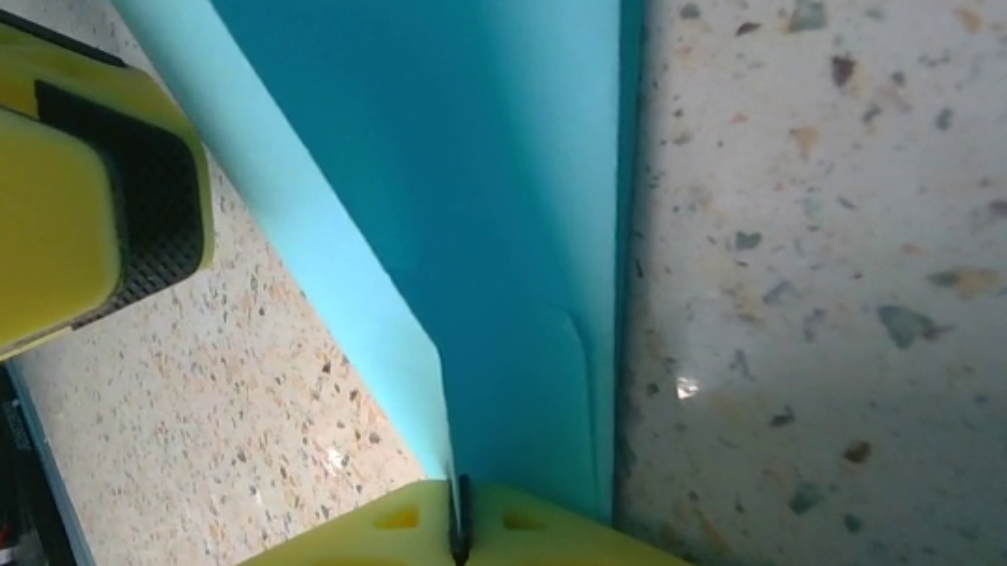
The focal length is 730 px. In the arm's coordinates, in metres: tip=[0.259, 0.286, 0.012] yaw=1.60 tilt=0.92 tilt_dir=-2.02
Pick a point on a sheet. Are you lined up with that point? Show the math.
Sheet: pixel (451, 75)
Spot straight below the gripper: (501, 507)
Offset right in the image ≈ 0.002 m
Offset up in the image ≈ 0.056 m
Image right, in the arm's axes = (cos(yaw), sin(yaw)) = (cos(1.60), sin(1.60)) = (-0.029, 1.000)
Image up, in the arm's axes = (-sin(yaw), cos(yaw)) = (-1.000, -0.029)
Move = offset right · image right + offset up · image up = 0.002 · (-0.029, 1.000) + 0.056 · (-1.000, -0.029) = (-0.056, 0.000) m
New position = tip + move = (0.259, 0.286) + (-0.056, 0.000) = (0.203, 0.286) m
Distance to move = √((-0.056)² + 0.000²) = 0.056 m
Lined up (within 0.02 m)? 0.056 ≥ 0.02, so no
